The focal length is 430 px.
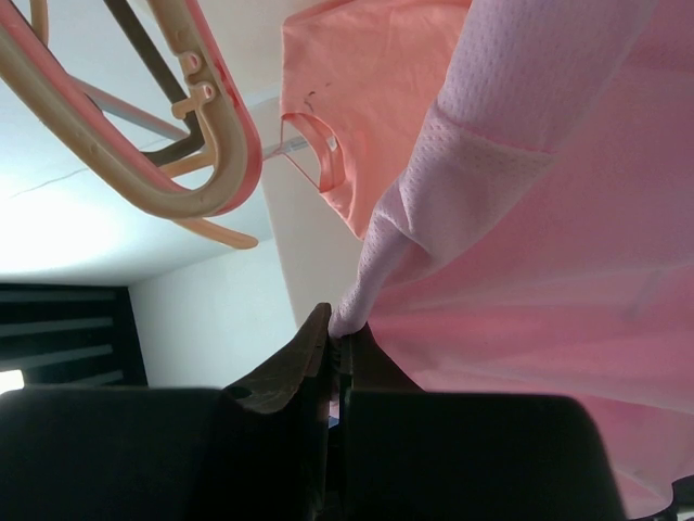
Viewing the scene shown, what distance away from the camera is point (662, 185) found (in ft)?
0.542

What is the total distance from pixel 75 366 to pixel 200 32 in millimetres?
2302

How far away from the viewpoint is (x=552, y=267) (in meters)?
0.171

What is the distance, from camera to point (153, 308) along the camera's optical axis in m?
2.427

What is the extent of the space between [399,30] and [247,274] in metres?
1.815

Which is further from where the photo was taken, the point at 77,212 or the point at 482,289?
the point at 77,212

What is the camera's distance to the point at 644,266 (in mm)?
177

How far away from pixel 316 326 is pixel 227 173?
0.472 ft

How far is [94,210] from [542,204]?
1.407 m

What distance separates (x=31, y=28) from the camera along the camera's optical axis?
0.221 meters

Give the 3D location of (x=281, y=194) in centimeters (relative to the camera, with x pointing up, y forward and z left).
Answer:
(13.3, 90.8, 16.0)

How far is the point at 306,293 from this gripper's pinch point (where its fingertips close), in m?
0.745

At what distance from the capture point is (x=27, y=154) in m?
0.921

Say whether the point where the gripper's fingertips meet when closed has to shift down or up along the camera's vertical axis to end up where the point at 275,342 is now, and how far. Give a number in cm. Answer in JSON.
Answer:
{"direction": "down", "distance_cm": 43.0}

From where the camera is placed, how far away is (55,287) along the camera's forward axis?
6.496 ft

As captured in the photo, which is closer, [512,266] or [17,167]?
[512,266]

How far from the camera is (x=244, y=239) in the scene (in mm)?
274

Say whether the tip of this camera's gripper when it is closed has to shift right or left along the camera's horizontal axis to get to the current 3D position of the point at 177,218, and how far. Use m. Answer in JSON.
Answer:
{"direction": "left", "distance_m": 0.097}

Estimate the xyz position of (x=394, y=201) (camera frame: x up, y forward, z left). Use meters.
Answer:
(0.015, 0.115, -0.010)

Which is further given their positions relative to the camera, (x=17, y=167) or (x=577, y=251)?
(x=17, y=167)

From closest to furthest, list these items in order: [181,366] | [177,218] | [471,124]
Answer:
1. [471,124]
2. [177,218]
3. [181,366]

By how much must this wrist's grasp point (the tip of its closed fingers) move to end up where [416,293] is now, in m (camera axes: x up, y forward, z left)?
(0.006, 0.007, -0.028)

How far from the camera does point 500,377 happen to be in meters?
0.180

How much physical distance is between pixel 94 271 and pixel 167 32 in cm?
203.6

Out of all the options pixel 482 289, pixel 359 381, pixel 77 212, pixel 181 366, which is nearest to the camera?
pixel 359 381

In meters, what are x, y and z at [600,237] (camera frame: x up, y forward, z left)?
(0.008, 0.171, -0.098)

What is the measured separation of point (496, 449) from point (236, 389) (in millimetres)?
48
